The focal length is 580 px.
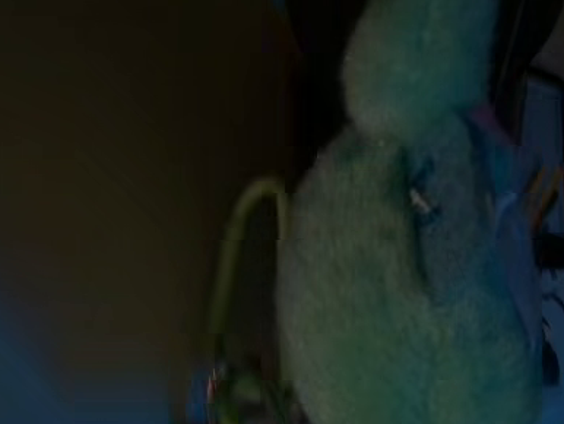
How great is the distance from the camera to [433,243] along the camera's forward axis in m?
0.065

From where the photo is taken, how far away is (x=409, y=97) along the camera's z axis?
61 millimetres

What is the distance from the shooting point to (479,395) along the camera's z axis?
6.6 cm

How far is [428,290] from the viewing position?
0.212 ft

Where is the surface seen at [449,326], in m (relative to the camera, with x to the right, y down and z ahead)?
(0.019, 0.013, 0.065)

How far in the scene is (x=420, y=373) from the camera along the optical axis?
0.065m

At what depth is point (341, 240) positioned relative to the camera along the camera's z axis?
2.53 inches

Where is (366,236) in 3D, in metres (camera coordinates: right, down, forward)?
(0.009, 0.003, 0.064)

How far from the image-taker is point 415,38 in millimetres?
61

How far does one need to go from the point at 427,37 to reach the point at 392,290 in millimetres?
28

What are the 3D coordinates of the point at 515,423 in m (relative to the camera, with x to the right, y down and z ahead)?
(0.028, 0.026, 0.066)

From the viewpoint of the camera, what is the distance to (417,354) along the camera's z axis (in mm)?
65

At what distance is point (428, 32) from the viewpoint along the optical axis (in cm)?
6.1
